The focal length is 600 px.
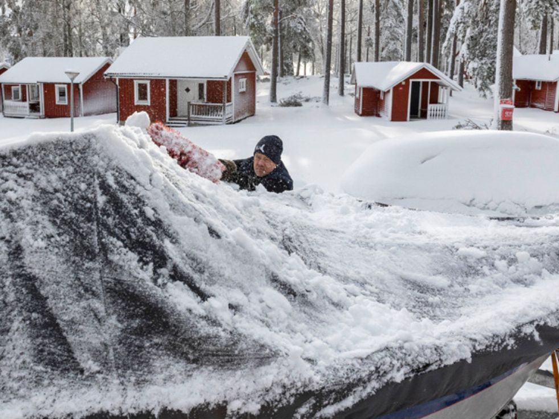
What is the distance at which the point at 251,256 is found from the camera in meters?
1.91

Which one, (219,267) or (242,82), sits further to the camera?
(242,82)

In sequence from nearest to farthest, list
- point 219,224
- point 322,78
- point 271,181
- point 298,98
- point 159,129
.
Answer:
point 219,224
point 159,129
point 271,181
point 298,98
point 322,78

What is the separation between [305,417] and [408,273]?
33.8 inches

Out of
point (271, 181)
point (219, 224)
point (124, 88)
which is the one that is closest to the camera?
point (219, 224)

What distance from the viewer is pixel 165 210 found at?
1.78 metres

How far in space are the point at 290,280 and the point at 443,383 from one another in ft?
1.86

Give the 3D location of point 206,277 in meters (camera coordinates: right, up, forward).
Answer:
(-0.21, -0.20, 1.75)

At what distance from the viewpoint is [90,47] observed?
2215 inches

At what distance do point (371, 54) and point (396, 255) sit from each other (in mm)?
73722

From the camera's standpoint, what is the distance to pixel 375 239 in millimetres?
2591

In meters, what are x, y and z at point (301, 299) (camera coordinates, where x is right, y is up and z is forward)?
(0.07, -0.29, 1.93)

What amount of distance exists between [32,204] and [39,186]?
0.06m

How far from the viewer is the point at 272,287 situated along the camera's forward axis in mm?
1888

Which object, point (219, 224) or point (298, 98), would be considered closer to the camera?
point (219, 224)

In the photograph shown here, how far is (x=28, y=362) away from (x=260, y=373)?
1.91 ft

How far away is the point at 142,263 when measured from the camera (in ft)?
5.45

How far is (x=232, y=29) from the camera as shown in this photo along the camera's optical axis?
213 feet

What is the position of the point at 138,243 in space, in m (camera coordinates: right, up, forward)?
(-0.39, -0.10, 1.69)

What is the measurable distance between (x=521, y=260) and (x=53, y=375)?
6.06 feet

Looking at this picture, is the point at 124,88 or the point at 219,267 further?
the point at 124,88

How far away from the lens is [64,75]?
32.4 metres

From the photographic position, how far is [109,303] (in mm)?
1596
